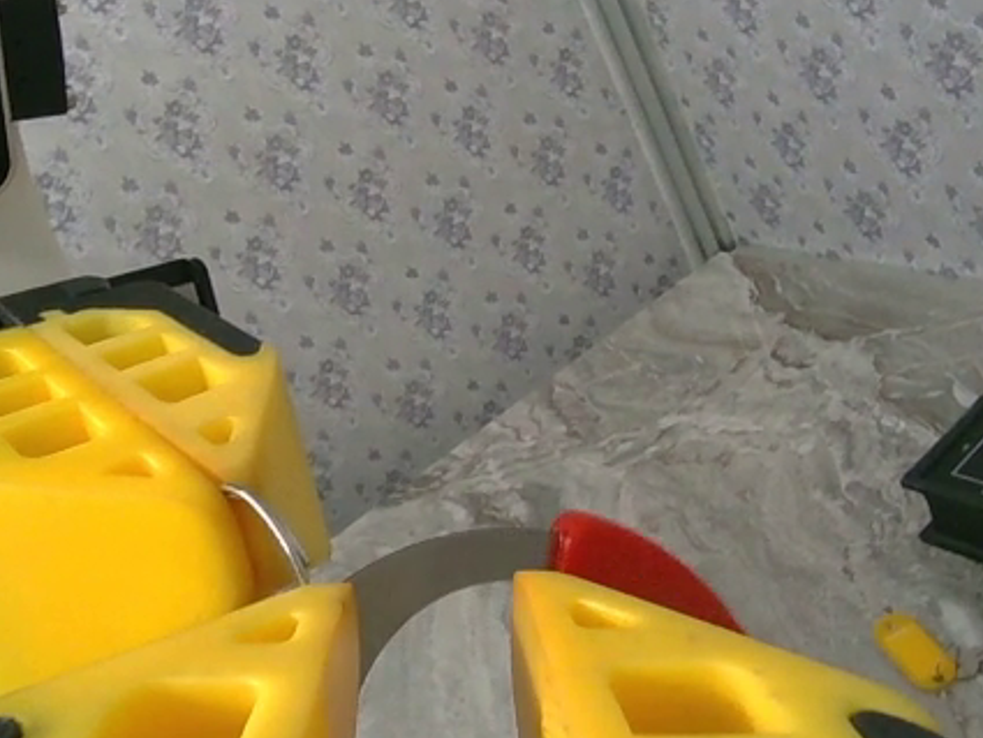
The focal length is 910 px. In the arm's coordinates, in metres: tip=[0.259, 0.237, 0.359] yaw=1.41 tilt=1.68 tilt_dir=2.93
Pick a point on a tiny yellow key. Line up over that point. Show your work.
Tiny yellow key: pixel (919, 651)
Going straight down, the gripper lands: below the image
Gap right in the image ≈ 0.110 m
Gap up in the image ≈ 0.277 m
Image right, in the arm's axes = (cos(yaw), sin(yaw)) = (cos(1.41), sin(1.41)) = (0.160, 0.987)
Image up, in the arm's axes = (-sin(yaw), cos(yaw)) = (-0.987, 0.160)
Move = gap right * image right + gap up * image up = 0.110 * (0.160, 0.987) + 0.277 * (-0.987, 0.160) = (-0.256, 0.153) m
New position = tip + move = (0.259, 0.237) + (-0.256, 0.153) = (0.003, 0.390) m
Distance to move = sqrt((-0.256)^2 + 0.153^2) = 0.298 m
Lined up before the move (within 0.02 m)? 0.298 >= 0.02, so no
